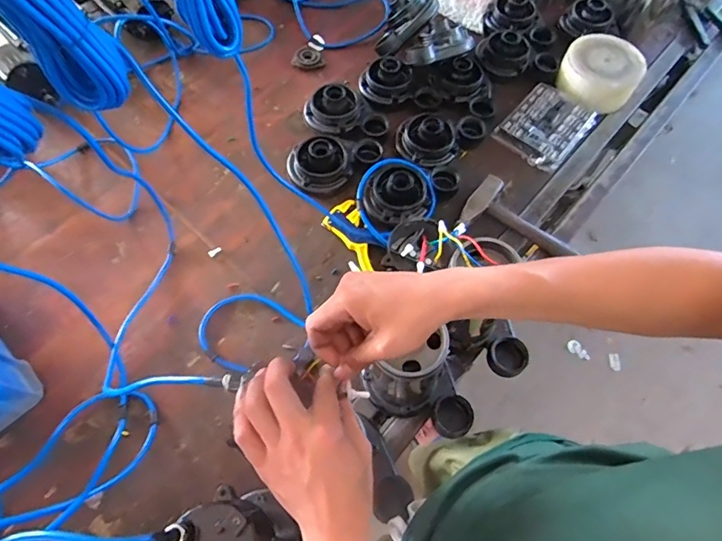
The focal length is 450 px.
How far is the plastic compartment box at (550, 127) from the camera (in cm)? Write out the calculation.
Edges: (579, 105), (530, 166)
Real span ~ 15.2 cm
Span in the image = sqrt((579 - 530)**2 + (166 - 105)**2) = 78 px
Distance = focal length * real span / span in the image = 450 * 15.2 / 78 = 87.7 cm
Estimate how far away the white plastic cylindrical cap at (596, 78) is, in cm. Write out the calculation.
Edges: (564, 53), (635, 89)
Real span ~ 16.1 cm
Span in the image = sqrt((635 - 564)**2 + (89 - 53)**2) = 80 px
Distance = focal length * real span / span in the image = 450 * 16.1 / 80 = 90.6 cm
